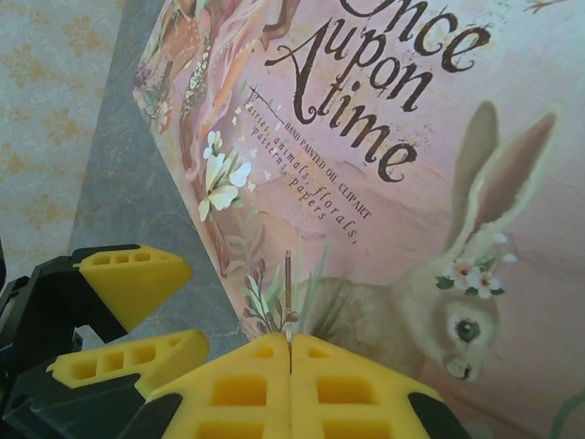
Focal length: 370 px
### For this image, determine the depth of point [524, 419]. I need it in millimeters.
67 mm

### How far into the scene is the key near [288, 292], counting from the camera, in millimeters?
110 mm

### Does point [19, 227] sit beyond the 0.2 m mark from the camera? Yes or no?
Yes

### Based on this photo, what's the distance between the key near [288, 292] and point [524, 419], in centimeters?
6.3 cm

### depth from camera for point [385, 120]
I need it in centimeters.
9.2 cm

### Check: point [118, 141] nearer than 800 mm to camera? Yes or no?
Yes

